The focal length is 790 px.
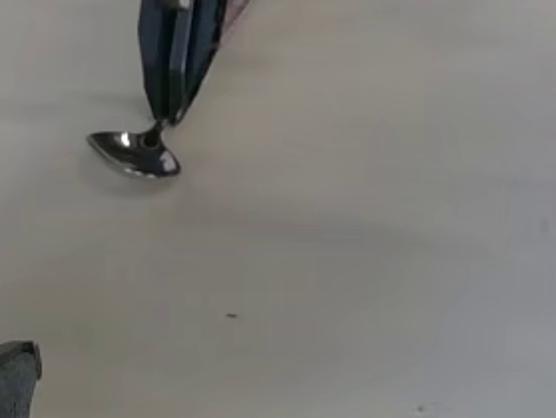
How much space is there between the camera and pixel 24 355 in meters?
0.097

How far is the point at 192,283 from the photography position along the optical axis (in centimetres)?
29.6

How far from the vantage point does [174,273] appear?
11.80 inches

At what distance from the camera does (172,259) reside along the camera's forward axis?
0.999 ft

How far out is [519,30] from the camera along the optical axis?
0.415 metres

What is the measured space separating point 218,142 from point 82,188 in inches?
2.45

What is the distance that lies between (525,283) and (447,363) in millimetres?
49

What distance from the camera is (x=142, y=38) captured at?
336 mm

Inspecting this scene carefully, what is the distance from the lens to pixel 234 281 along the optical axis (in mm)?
296

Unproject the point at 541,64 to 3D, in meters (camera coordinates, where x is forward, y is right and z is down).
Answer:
(0.395, 0.125, -0.068)

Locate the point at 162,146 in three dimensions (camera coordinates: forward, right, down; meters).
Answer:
(0.341, -0.050, -0.026)

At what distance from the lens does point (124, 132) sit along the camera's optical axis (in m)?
0.346

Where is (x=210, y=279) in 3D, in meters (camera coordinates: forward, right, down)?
(0.297, -0.026, 0.027)

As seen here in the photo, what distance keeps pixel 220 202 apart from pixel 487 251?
0.350 ft

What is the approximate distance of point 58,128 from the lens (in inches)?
14.23
